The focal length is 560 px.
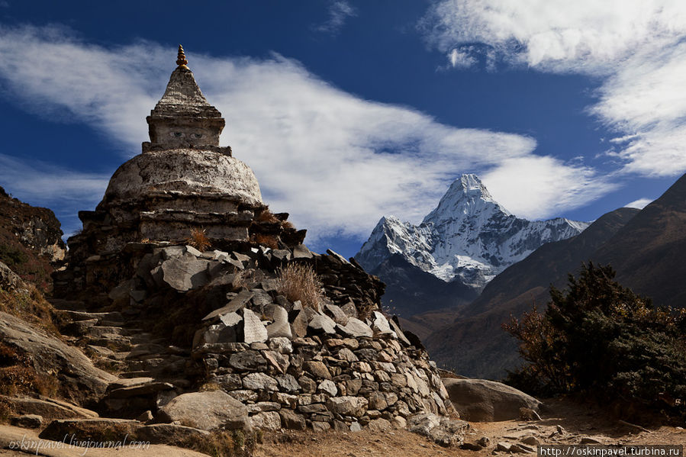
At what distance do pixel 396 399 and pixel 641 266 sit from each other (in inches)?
2522

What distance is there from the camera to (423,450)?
727 cm

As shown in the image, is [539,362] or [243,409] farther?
[539,362]

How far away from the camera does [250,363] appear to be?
696 cm

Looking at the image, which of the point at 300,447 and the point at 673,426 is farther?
the point at 673,426

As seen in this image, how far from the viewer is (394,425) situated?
7949 millimetres

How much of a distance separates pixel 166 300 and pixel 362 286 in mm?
4139

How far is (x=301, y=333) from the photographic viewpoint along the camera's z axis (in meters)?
7.98

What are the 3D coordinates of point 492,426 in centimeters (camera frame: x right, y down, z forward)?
(276, 365, 1027)

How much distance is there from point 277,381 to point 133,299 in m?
4.01

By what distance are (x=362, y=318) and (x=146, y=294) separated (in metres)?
3.90

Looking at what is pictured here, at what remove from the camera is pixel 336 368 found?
787 cm

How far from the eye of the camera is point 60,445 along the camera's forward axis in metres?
4.58

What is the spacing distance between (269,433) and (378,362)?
2535 mm

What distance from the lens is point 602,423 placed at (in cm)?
986

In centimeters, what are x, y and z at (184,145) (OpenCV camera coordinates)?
(-468, -245, 1641)

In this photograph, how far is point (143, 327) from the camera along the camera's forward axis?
8.98 m

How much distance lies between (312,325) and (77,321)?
3714 mm

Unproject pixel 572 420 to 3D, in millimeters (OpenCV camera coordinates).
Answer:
(4277, 3581, 10359)

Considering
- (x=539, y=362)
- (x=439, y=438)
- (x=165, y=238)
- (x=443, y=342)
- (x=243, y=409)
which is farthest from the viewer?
(x=443, y=342)

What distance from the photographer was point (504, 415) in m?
11.2

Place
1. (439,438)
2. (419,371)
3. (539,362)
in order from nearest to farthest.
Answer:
(439,438) < (419,371) < (539,362)

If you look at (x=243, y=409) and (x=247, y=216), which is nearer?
(x=243, y=409)
